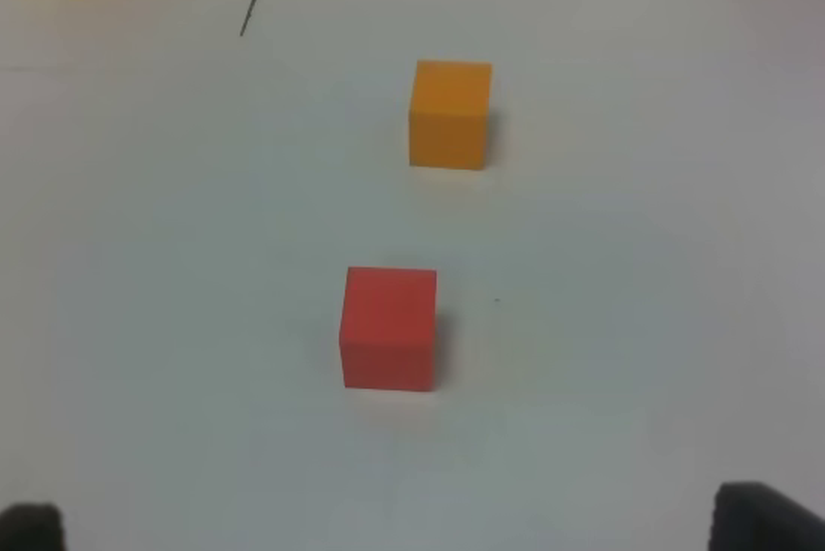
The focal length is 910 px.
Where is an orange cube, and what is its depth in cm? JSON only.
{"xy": [450, 113], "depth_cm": 46.7}
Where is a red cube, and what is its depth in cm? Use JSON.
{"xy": [389, 328], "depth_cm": 38.7}
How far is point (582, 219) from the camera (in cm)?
47.6
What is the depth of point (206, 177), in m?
0.501
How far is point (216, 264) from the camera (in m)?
0.462
